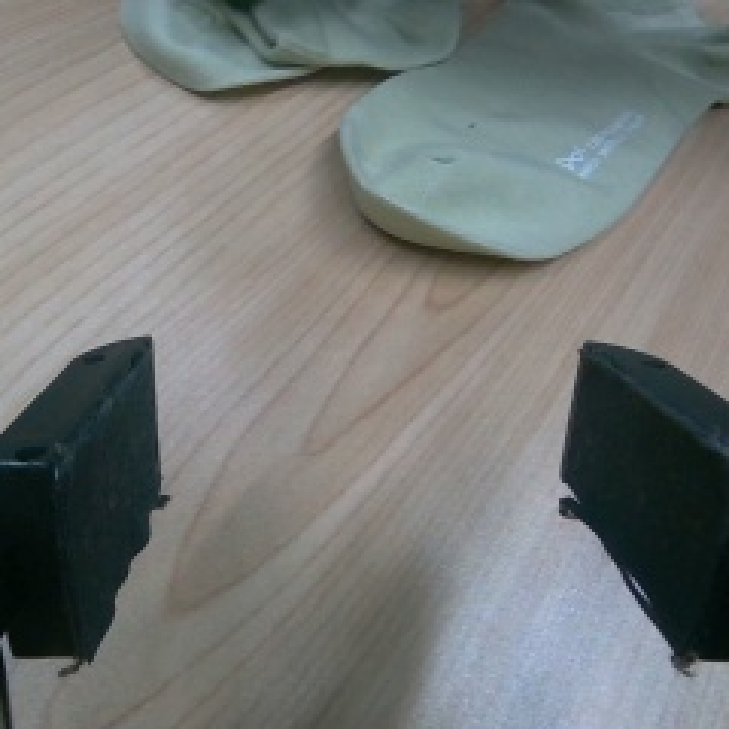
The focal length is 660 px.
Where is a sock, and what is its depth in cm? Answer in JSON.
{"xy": [217, 44], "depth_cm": 20.0}
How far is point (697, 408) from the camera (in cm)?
7.7
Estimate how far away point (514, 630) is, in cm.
11.9
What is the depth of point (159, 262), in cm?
15.6
